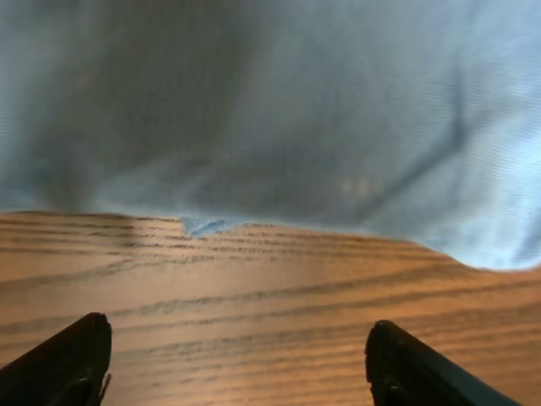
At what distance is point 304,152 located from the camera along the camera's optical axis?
96mm

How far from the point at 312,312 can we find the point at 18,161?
10.4 centimetres

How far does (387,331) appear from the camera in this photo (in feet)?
0.292

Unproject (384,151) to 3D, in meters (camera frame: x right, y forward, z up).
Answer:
(0.030, 0.099, 0.013)

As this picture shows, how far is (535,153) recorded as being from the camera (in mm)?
105

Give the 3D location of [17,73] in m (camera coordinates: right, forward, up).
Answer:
(-0.058, 0.079, 0.030)

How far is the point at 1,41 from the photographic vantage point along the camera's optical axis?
0.075m

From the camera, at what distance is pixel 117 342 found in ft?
0.414

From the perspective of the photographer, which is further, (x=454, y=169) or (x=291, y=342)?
(x=291, y=342)

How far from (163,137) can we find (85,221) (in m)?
0.037

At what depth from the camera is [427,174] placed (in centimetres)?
10.1

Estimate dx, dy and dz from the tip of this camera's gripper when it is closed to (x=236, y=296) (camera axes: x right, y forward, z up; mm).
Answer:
(-3, 30, 2)

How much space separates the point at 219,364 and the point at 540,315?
13.0cm

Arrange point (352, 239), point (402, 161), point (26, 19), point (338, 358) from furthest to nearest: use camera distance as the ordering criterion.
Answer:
1. point (338, 358)
2. point (352, 239)
3. point (402, 161)
4. point (26, 19)

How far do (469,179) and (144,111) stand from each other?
0.087m

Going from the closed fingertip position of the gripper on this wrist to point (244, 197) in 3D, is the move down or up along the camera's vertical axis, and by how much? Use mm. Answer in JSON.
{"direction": "up", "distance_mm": 35}

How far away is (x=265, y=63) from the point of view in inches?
3.42

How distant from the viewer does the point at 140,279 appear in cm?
11.5

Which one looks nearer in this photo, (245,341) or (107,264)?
(107,264)

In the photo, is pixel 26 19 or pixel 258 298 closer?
pixel 26 19

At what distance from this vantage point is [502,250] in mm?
111

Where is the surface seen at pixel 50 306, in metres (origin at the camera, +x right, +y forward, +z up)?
(-0.072, 0.114, -0.034)

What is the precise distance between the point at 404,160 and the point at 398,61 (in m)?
0.025

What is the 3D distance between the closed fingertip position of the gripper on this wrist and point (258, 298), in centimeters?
3.2

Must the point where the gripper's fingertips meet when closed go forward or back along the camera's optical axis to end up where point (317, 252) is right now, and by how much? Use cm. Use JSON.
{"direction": "forward", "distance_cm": 2.6}

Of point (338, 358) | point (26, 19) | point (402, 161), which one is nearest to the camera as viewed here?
point (26, 19)
